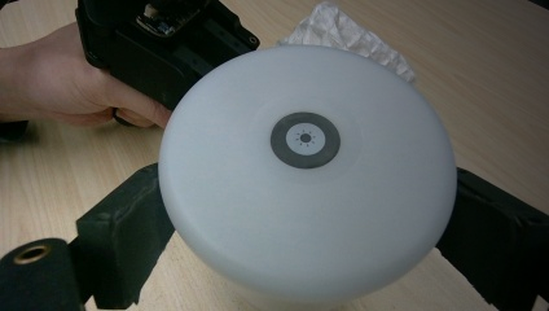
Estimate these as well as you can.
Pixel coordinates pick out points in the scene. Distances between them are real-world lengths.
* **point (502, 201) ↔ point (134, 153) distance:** 8.9 in.
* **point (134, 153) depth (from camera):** 8.7 in.
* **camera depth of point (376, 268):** 2.1 in.
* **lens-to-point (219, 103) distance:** 3.0 in.
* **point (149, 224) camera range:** 2.8 in.
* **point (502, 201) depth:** 2.5 in.
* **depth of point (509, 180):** 8.0 in.
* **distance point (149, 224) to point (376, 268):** 2.1 in.
